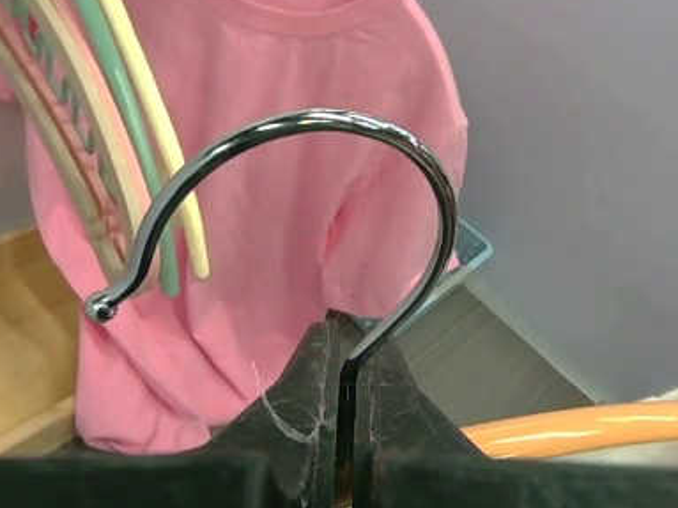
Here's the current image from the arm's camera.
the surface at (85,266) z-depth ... 71 centimetres
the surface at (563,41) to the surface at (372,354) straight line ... 80 centimetres
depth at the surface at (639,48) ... 77 centimetres
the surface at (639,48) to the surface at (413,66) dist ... 35 centimetres
